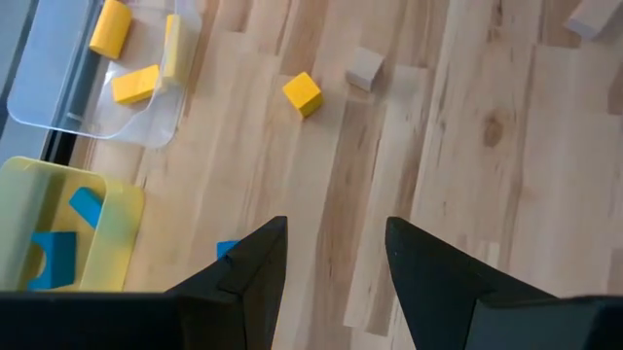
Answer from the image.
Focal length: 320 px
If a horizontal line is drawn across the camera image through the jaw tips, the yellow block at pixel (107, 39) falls above it.
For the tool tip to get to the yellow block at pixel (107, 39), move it 25.4 centimeters to the left, 8.4 centimeters up and 30.4 centimeters forward.
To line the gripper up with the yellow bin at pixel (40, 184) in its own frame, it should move 32.0 centimeters to the left and 7.2 centimeters down.
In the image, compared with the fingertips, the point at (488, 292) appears lower.
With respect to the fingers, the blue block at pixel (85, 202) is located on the left.
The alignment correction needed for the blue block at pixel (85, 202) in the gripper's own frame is 26.8 centimeters to the left and 9.1 centimeters down.
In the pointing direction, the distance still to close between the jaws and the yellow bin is 23.1 centimeters.
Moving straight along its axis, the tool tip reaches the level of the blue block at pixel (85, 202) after 22.3 centimeters.
